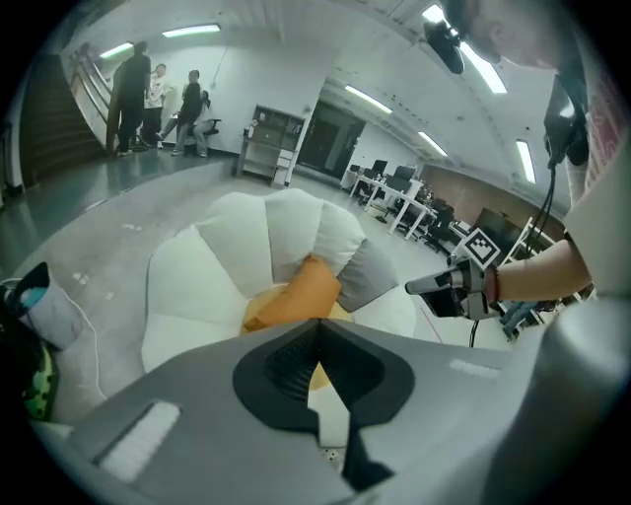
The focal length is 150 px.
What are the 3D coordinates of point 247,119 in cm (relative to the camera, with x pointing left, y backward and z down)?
(119.4, -193.1, -219.3)

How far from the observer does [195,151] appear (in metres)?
1.68

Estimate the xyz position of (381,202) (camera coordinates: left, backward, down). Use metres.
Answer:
(-1.516, -3.320, -1.080)

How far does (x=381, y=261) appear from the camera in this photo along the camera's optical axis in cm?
60.2

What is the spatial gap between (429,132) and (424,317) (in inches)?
185.23

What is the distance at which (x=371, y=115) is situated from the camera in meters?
3.50

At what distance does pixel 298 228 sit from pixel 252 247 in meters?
0.18

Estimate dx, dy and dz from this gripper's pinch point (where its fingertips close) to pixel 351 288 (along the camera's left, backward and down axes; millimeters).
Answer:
(-130, -478, 114)

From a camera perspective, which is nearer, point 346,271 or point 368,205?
point 346,271

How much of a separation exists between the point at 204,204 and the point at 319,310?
59.37 inches

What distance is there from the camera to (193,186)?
126.9 centimetres

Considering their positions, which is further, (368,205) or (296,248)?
(368,205)

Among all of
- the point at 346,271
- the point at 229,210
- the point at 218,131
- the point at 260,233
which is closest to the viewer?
the point at 229,210

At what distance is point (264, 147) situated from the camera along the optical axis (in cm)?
223.9

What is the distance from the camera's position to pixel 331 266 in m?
0.59

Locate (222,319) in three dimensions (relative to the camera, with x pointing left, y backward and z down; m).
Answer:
(0.216, -0.284, 0.162)

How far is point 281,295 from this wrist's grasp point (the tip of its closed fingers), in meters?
0.29

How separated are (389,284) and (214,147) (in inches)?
130.99

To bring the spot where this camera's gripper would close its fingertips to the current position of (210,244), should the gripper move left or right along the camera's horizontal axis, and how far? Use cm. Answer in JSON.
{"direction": "left", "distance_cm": 29.5}

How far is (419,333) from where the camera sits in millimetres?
845

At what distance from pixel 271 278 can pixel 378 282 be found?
420 millimetres

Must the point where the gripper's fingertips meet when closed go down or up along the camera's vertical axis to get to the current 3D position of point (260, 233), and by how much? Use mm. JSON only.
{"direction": "up", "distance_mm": 102}

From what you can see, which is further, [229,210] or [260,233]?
[260,233]

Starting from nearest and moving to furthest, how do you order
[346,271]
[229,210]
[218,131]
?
[229,210] < [346,271] < [218,131]

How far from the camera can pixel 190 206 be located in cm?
110.8

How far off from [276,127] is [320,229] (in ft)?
8.49

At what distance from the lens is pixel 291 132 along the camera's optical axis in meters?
2.17
